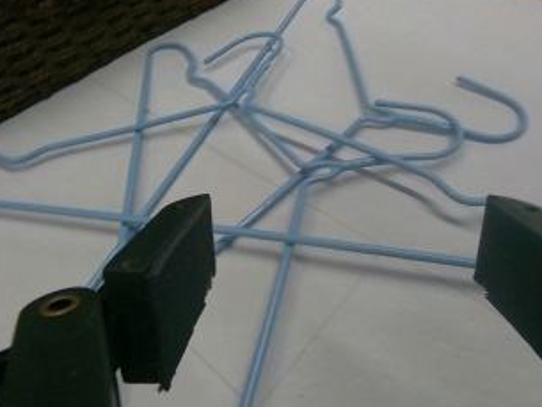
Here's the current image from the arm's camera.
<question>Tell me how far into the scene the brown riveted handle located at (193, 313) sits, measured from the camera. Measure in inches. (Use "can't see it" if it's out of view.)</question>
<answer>can't see it</answer>
<question>So how far away from us is the basket wall located at (25, 41) in this picture? Measure in inches. (Use "can't see it" if it's out of view.)</question>
<answer>Approximately 11.5 inches.</answer>
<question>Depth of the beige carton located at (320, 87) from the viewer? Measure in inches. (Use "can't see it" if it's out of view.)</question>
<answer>can't see it</answer>
